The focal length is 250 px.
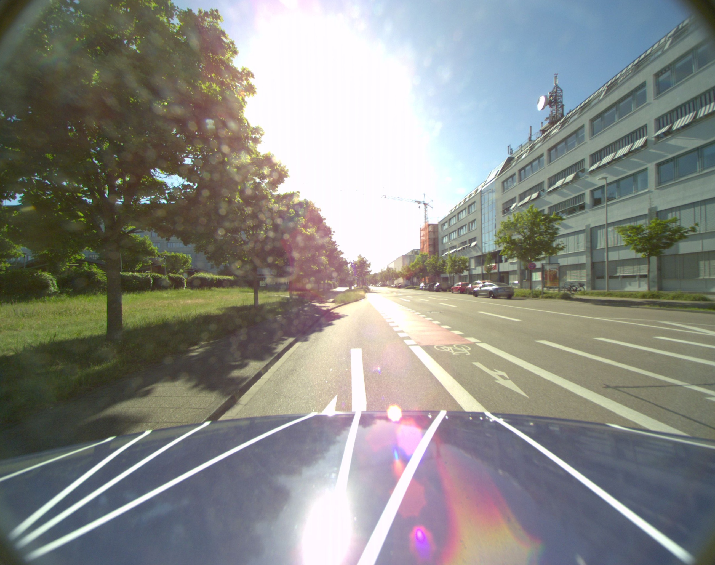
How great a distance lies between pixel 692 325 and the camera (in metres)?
8.43

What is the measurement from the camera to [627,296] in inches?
719

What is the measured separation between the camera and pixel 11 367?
4.93 m

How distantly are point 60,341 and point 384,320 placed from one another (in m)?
10.4

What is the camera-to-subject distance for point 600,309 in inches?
534

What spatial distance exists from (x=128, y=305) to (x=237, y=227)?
15.7 m

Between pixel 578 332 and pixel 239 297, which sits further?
pixel 239 297

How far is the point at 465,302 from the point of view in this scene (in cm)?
1872

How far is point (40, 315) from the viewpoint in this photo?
1115 cm

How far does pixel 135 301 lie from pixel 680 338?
2812cm

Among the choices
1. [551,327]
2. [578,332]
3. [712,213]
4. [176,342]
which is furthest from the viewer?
[712,213]

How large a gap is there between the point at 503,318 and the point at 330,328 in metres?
7.35

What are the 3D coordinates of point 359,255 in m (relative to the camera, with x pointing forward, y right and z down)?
(55.78, 0.18, -6.59)

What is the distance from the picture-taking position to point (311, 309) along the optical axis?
1581 cm

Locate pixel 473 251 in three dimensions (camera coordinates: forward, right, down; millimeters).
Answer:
(49983, 22885, -6793)

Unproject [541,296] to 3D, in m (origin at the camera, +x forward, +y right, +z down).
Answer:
(20.42, 14.89, 0.90)

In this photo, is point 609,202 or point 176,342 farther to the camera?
point 609,202

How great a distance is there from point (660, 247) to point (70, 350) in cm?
2926

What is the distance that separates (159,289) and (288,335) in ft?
86.9

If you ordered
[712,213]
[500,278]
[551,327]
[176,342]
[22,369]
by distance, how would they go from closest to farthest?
[22,369], [176,342], [551,327], [712,213], [500,278]

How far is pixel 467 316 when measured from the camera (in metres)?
11.5

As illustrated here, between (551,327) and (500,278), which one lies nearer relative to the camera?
(551,327)

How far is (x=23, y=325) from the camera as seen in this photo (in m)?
9.21
